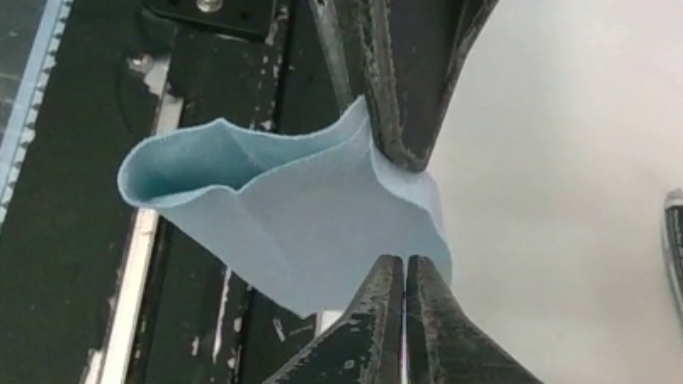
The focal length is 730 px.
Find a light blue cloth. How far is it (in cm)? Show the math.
Pixel: (298, 206)
Endpoints: (183, 231), (436, 187)
Size in the image = √((436 − 183)² + (231 − 187)²) = 257 px
Real size ≈ 5.1 cm
Distance from the camera = focal length × real size / size in the image = 730 × 5.1 / 257 = 14.5 cm
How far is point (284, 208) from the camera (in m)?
0.144
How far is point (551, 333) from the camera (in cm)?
40.6
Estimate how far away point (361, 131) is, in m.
0.138
